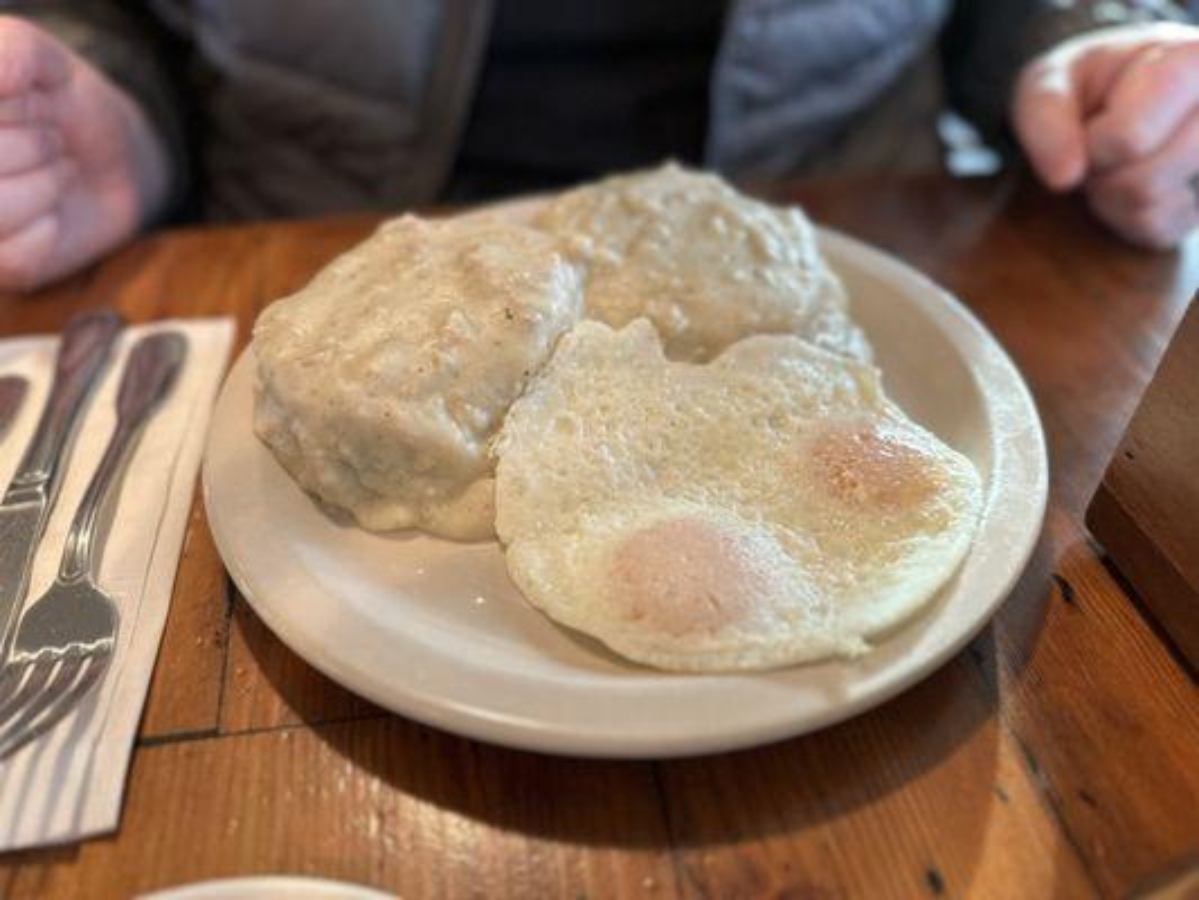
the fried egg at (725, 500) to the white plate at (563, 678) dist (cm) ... 8
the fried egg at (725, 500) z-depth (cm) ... 48
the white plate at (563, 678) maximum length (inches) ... 9
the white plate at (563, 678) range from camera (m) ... 0.43
